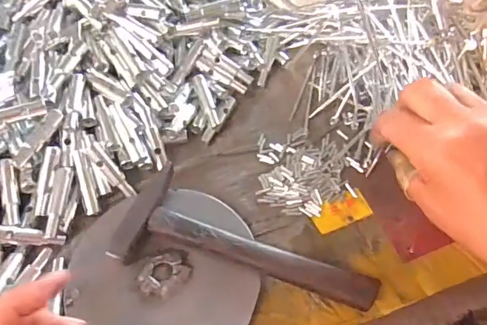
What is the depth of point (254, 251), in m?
0.30
